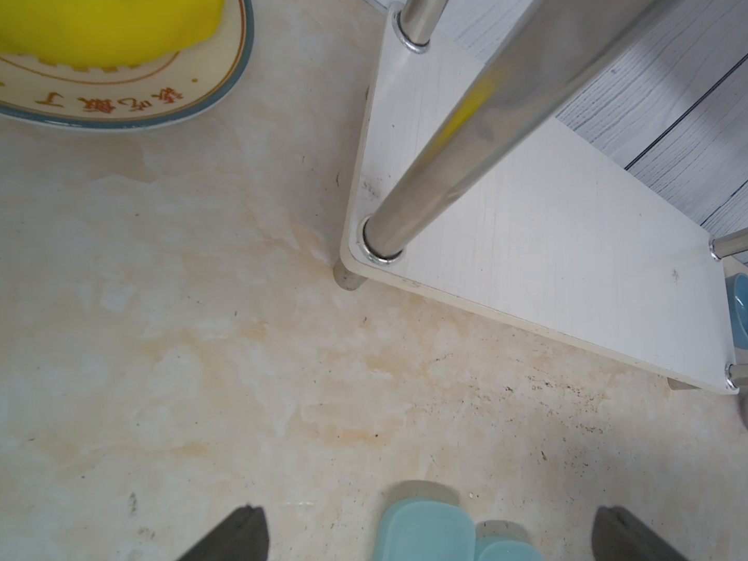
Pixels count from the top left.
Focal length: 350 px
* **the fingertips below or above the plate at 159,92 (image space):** below
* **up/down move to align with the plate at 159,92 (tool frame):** up 10.7cm
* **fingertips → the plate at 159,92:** 26.4cm
